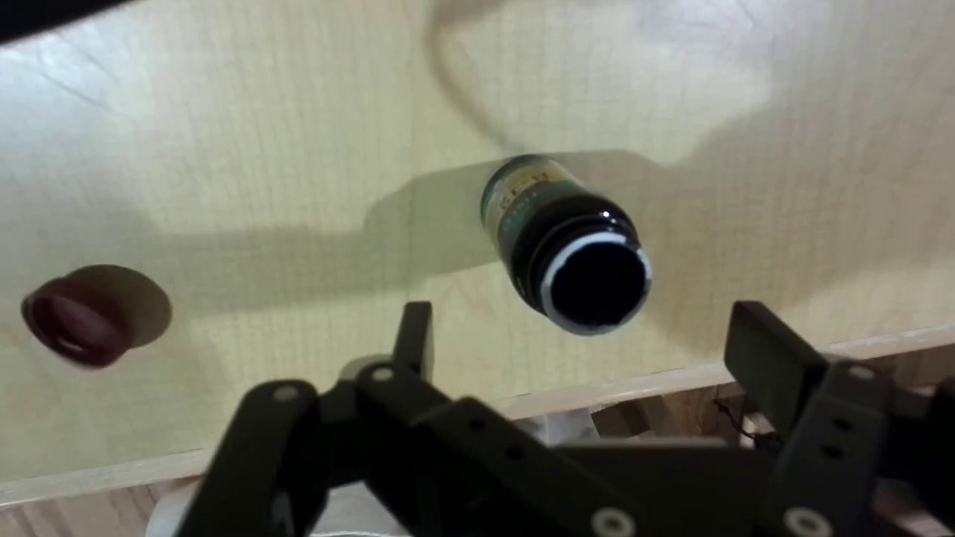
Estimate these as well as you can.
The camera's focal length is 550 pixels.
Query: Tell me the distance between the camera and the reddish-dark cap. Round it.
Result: 0.22 m
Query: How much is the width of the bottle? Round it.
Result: 0.05 m
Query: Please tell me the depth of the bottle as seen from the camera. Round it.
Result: 0.20 m
